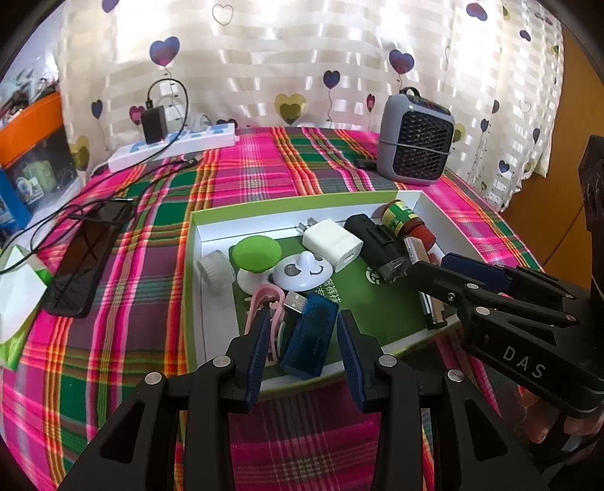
Looking at the picture, what's the actual width of the green round cap at (x=256, y=253)? 3.3 centimetres.
Which is farther from the spot the photo was taken from, the green round cap at (x=256, y=253) or the white power strip at (x=221, y=135)? The white power strip.
What's the depth to the green-and-white cardboard tray at (x=208, y=316)? 14.9 centimetres.
